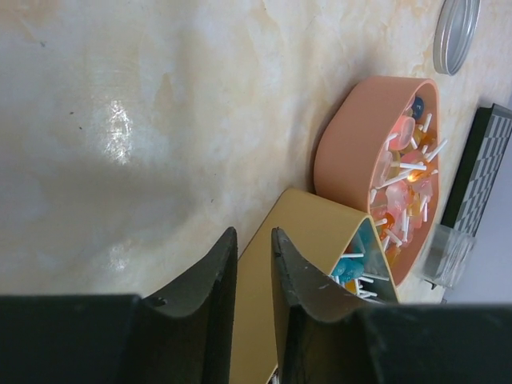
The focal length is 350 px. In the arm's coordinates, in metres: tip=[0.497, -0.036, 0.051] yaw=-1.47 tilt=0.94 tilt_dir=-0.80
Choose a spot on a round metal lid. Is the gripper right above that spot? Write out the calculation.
Round metal lid: at (457, 24)
Where the gripper would land: (209, 217)
Gap right in the picture ≈ 0.293 m
Gap up in the picture ≈ 0.109 m
Picture right, in the arm's axes = (cos(yaw), sin(yaw)) = (cos(-1.47), sin(-1.47)) = (0.101, -0.995)
Picture up, in the arm's axes = (-sin(yaw), cos(yaw)) = (0.995, 0.101)
Move = gap right × picture right + gap up × picture up = 0.293 × (0.101, -0.995) + 0.109 × (0.995, 0.101) = (0.138, -0.281) m
Target = tip + move = (0.497, -0.036) + (0.138, -0.281) = (0.635, -0.317) m
Length of the move = √(0.138² + (-0.281)²) = 0.313 m
Lined up (within 0.02 m)? 0.313 ≥ 0.02, so no
